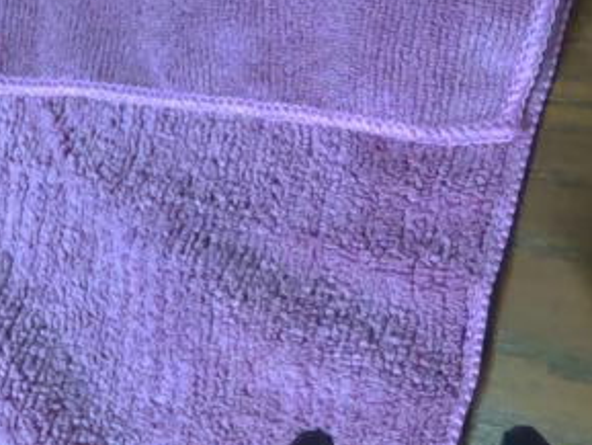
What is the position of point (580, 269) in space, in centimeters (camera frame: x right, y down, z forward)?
(6.6, 1.1, 14.5)

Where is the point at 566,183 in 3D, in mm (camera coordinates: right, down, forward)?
(63, -9, 148)

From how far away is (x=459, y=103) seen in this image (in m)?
0.155

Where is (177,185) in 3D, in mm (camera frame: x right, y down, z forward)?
(-32, -10, 197)

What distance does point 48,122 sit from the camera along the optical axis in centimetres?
22.0

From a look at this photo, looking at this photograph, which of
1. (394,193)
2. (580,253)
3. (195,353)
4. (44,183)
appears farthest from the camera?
(44,183)

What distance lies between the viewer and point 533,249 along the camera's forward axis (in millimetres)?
150

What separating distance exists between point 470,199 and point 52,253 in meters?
0.131

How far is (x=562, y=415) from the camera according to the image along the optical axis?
144 mm

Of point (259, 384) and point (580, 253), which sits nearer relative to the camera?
point (580, 253)

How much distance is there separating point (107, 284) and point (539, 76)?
135mm

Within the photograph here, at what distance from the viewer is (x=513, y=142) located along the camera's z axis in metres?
0.151

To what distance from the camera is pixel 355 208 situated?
6.71 inches

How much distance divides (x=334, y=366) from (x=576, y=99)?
0.089m

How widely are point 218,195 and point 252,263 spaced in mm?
22

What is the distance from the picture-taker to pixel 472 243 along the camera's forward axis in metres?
0.154

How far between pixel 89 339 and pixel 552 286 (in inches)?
5.33

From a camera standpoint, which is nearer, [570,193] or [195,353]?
[570,193]

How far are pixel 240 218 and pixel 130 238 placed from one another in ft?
0.121

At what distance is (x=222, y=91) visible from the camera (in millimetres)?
189

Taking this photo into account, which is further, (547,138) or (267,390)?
(267,390)

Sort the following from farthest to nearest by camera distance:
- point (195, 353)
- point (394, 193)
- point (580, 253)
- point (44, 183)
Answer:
point (44, 183) > point (195, 353) > point (394, 193) > point (580, 253)

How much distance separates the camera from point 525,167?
14.9 cm
